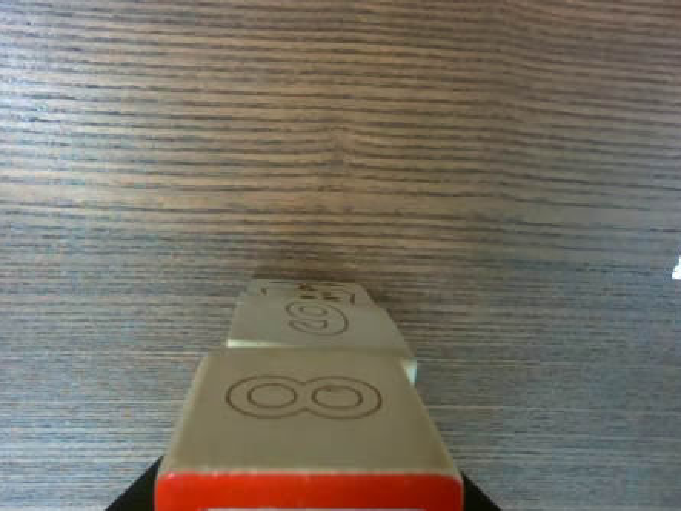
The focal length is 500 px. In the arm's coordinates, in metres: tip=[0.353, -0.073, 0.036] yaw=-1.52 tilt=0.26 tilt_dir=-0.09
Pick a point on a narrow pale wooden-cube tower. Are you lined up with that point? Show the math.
Narrow pale wooden-cube tower: pixel (308, 470)
Spot straight below the gripper: (297, 364)
Gap right in the image ≈ 0.000 m
Gap up in the image ≈ 0.017 m (measured parallel to the ground, though from here the point appears below the landing spot)
Image right, in the arm's axes = (cos(yaw), sin(yaw)) = (cos(-1.52), sin(-1.52)) = (0.051, -0.999)
Image up, in the arm's axes = (-sin(yaw), cos(yaw)) = (0.999, 0.051)
Move = gap right × image right + gap up × image up = 0.000 × (0.051, -0.999) + 0.017 × (0.999, 0.051) = (0.017, 0.001) m
Goal = tip + move = (0.353, -0.073) + (0.017, 0.001) = (0.370, -0.072) m
Distance to move = √(0.017² + 0.001²) = 0.017 m
Lined up (within 0.02 m)? 0.017 < 0.02, so yes
